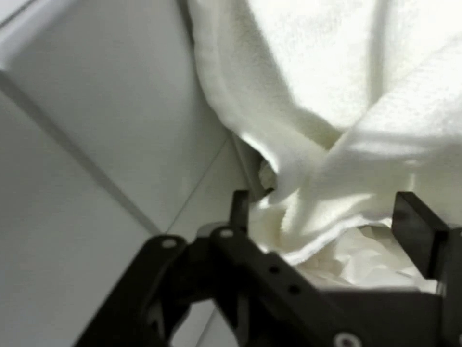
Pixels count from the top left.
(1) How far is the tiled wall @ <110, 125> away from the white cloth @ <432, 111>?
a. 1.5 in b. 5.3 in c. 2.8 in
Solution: b. 5.3 in
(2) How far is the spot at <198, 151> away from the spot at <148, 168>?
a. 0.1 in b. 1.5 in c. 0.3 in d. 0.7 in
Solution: b. 1.5 in
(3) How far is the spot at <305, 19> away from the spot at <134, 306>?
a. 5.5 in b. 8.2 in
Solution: a. 5.5 in
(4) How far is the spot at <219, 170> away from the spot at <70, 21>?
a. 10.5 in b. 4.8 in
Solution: b. 4.8 in
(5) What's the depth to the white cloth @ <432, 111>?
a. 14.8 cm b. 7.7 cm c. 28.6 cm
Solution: a. 14.8 cm
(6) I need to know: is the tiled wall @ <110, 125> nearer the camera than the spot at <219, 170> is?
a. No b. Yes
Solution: b. Yes
